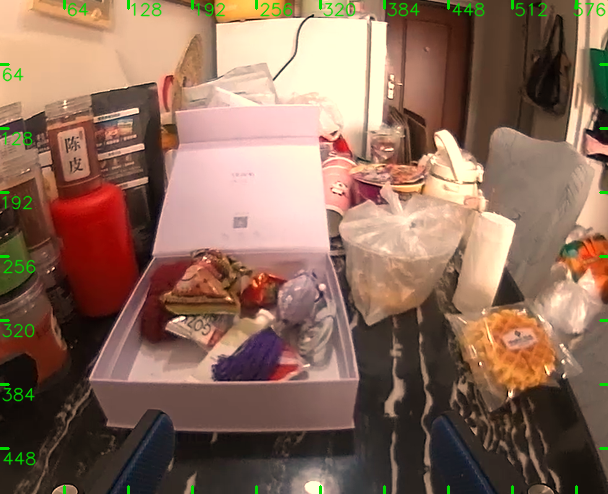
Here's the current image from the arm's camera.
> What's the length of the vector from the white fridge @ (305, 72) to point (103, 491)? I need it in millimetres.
1145 mm.
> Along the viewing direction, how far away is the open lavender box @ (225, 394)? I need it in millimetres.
271 mm.
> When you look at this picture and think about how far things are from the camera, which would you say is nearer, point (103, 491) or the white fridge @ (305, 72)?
Point (103, 491).
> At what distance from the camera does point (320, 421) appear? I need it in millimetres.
289 mm.
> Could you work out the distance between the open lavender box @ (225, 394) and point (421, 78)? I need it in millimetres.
3974 mm.
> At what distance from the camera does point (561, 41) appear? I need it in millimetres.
1611 mm.
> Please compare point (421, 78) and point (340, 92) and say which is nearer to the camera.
Point (340, 92).
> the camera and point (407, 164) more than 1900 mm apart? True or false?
False.
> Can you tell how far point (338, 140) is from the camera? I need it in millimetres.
916 mm.
